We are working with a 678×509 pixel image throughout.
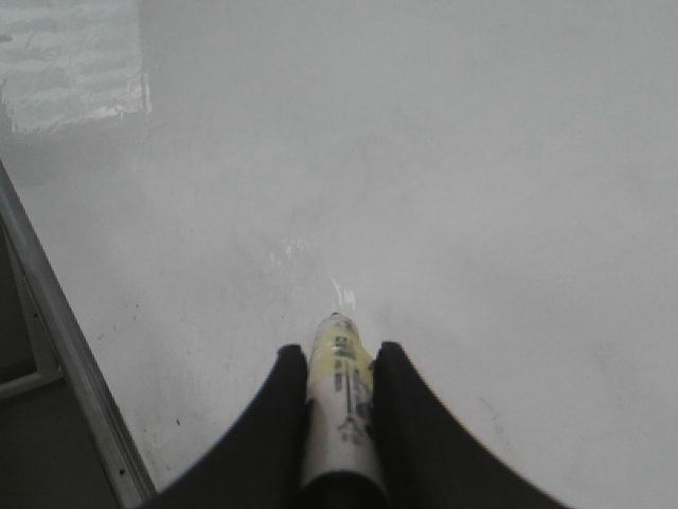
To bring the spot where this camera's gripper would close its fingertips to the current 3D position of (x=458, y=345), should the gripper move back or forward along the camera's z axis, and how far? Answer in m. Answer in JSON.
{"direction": "forward", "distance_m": 0.106}

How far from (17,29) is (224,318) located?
443 mm

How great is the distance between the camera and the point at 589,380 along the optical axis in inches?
7.79

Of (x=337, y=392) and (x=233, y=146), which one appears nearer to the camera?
(x=337, y=392)

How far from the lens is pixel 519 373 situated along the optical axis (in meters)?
0.209

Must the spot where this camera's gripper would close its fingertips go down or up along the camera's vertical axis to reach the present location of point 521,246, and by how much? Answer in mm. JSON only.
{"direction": "up", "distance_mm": 30}

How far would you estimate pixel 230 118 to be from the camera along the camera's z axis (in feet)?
1.116

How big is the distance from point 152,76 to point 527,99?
0.284 meters

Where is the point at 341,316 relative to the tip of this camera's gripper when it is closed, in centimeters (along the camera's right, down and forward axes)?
(-0.1, 0.3, 13.0)

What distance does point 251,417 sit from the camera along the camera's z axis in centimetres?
8.3

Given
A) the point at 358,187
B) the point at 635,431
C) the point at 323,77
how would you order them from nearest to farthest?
the point at 635,431 < the point at 358,187 < the point at 323,77

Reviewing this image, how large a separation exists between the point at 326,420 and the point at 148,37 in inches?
16.24

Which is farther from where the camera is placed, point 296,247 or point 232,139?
point 232,139

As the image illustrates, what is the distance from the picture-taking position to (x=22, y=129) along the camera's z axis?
1.488ft

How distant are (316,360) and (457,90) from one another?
0.198 meters

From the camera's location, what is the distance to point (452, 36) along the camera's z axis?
0.928ft

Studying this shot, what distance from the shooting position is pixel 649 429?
0.606 ft

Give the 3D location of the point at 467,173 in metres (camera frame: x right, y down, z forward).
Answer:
(0.060, -0.034, 0.249)

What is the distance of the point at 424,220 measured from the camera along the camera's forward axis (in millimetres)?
251

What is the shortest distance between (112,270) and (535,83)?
273 millimetres

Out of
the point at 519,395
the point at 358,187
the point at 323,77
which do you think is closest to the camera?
the point at 519,395

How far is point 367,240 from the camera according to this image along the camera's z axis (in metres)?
0.262

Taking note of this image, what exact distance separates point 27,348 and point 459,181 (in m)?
1.154

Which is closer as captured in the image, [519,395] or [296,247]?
[519,395]

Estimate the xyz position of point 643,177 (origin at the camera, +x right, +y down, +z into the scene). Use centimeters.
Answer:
(12.3, -2.7, 21.4)

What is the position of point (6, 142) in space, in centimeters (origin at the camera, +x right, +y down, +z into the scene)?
(-29.4, -8.8, 45.7)

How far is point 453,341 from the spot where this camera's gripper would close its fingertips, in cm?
11.8
